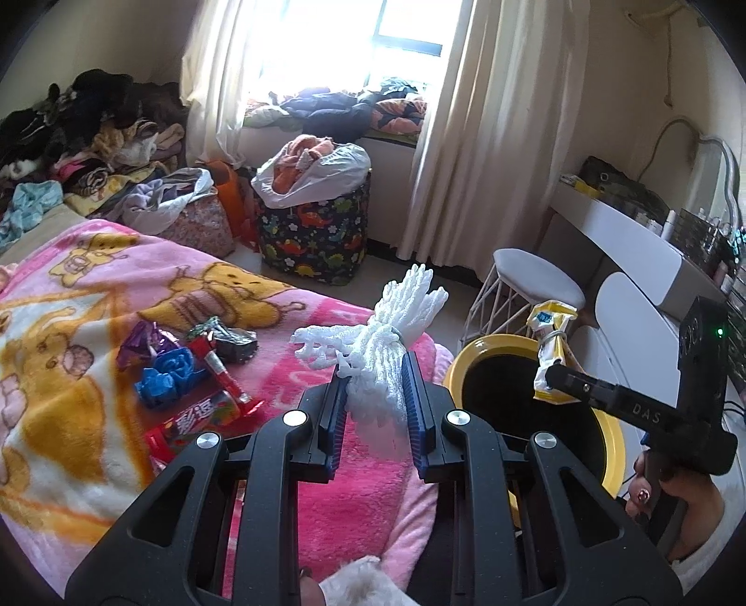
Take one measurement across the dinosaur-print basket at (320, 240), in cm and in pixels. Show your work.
Actual size ≈ 50.4 cm
Opposite edges: (258, 238), (366, 227)
Apparent size = √((366 − 258)² + (238 − 227)²) = 109 px
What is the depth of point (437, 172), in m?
1.17
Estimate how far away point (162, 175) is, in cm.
120.0
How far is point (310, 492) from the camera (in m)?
0.19
